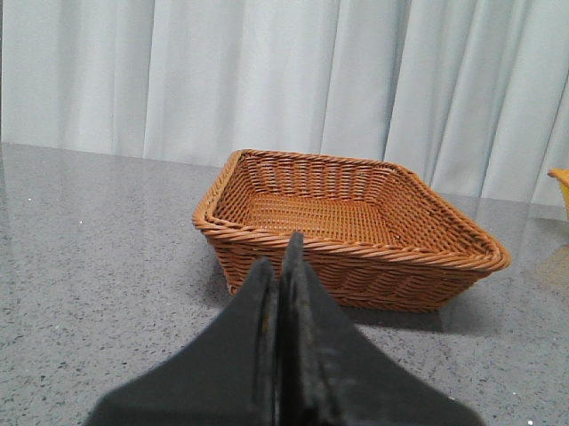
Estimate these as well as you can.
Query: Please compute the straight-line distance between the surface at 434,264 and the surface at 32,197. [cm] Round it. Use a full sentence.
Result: The straight-line distance between the surface at 434,264 and the surface at 32,197 is 46 cm.
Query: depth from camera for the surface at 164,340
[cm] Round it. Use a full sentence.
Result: The range from the camera to the surface at 164,340 is 28 cm.
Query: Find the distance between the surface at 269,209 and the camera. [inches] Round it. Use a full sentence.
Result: Seen from the camera, the surface at 269,209 lies at a depth of 22 in.
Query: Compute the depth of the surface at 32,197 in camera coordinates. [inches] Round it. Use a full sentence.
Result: Seen from the camera, the surface at 32,197 lies at a depth of 21 in.
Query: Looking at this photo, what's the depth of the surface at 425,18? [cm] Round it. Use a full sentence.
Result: The estimated depth of the surface at 425,18 from the camera is 71 cm.
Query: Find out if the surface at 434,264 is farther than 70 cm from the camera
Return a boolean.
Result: false
